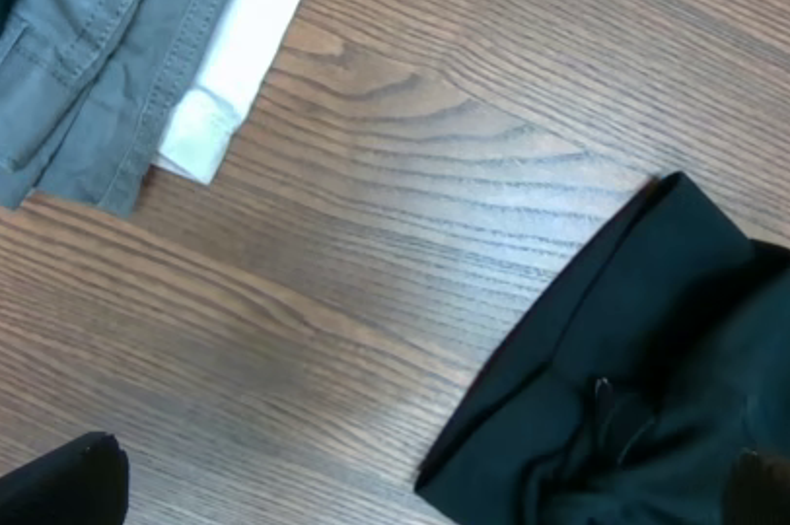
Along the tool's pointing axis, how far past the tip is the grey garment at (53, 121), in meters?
0.165 m

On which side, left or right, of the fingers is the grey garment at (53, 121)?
Left

